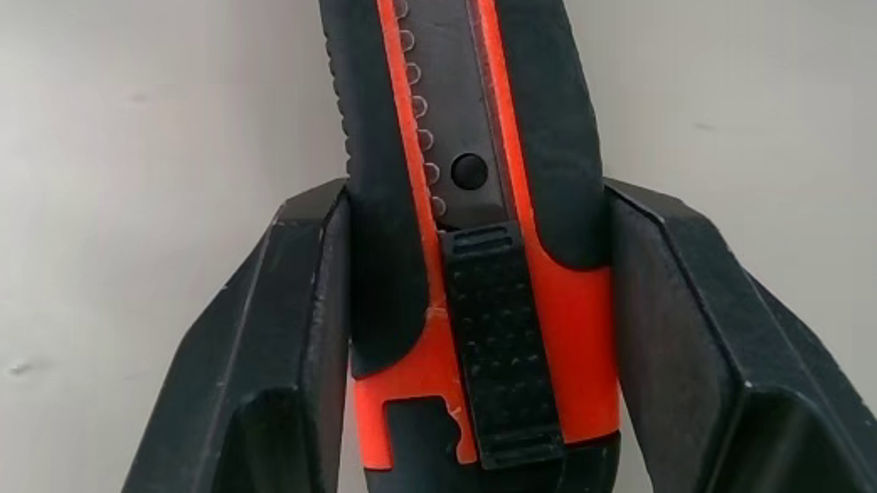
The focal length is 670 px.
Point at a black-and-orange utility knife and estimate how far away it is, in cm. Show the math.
Pixel: (482, 350)
Edges: (349, 160), (597, 134)
Apparent span = √((597 - 349)² + (160 - 134)²) = 249 px
Actual span ≈ 3.4 cm
Depth = focal length · actual span / apparent span = 670 · 3.4 / 249 = 9.1 cm
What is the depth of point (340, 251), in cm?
8.4
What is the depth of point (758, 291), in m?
0.069
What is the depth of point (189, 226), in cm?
10.0
